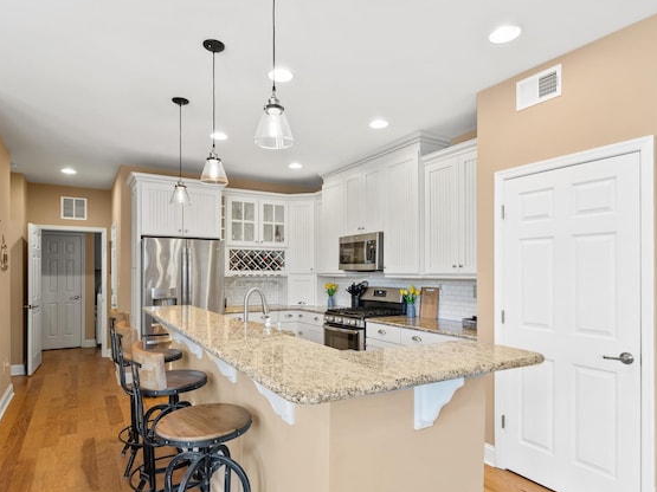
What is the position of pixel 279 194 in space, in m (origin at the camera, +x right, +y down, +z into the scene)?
(-0.72, -0.76, 6.26)

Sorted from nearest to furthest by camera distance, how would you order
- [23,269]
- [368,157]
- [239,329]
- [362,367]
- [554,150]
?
[362,367], [239,329], [554,150], [368,157], [23,269]

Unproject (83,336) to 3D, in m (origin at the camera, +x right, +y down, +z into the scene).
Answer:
(-4.52, 1.67, 7.70)

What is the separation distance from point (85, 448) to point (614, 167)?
4.19 meters

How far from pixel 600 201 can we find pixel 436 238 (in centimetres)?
164

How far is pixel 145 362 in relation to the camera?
2027 mm

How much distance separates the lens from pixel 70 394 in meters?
4.78

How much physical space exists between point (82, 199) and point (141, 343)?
543cm

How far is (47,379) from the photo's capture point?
5.48 meters

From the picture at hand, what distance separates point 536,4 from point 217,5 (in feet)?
5.31

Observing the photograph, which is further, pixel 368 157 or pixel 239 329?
pixel 368 157

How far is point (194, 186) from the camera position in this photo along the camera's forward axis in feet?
17.7

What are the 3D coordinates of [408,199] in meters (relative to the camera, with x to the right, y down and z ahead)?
(0.81, -0.47, 4.34)

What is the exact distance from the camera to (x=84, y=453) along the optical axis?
3.21m

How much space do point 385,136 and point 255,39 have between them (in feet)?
6.79

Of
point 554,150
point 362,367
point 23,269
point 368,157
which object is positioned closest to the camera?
point 362,367

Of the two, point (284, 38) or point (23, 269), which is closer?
point (284, 38)

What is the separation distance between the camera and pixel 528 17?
2.32 meters

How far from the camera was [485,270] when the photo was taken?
10.4 feet

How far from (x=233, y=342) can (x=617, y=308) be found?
212 cm

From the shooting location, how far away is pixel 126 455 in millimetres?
3160

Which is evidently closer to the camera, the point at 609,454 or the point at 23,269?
the point at 609,454

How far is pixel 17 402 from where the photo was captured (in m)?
4.50
